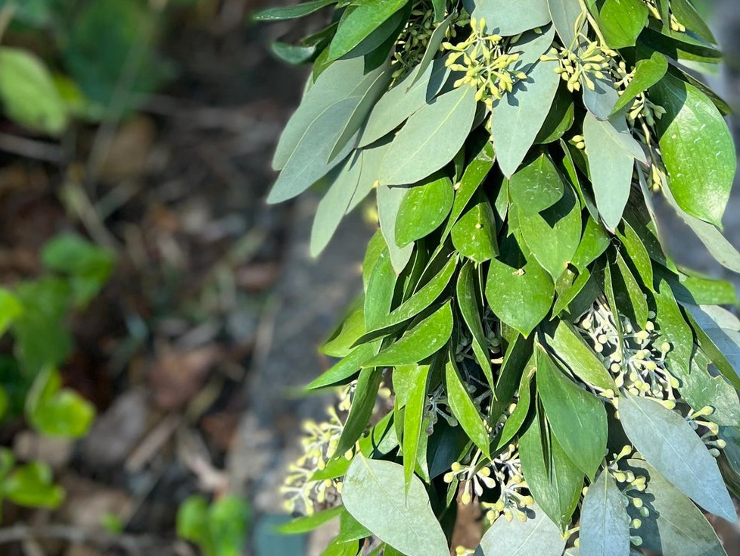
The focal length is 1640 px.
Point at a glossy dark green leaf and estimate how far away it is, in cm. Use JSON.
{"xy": [695, 149], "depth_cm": 76.3}
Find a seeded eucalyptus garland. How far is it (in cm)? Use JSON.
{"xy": [519, 41], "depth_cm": 77.5}
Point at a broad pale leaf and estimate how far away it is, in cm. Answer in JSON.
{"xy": [604, 550], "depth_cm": 73.3}
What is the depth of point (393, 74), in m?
0.815
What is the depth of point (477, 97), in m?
0.754
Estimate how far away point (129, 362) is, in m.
1.268
